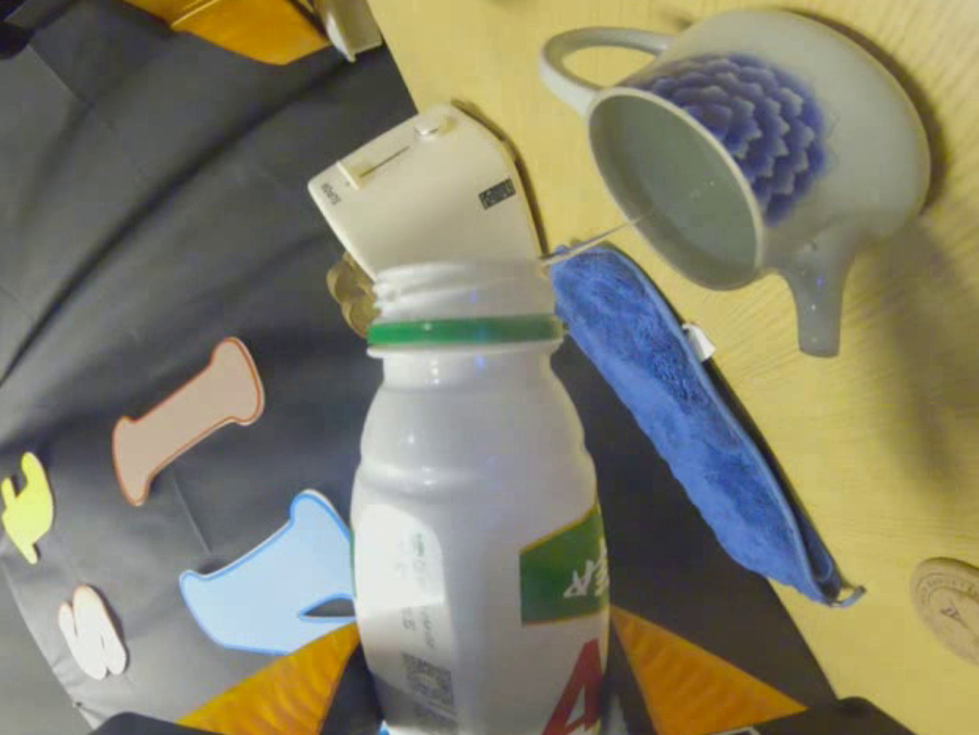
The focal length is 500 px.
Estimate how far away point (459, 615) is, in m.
0.08
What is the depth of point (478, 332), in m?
0.09
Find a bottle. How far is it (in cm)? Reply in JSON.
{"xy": [472, 499], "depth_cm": 8.3}
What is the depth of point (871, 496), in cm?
22.6
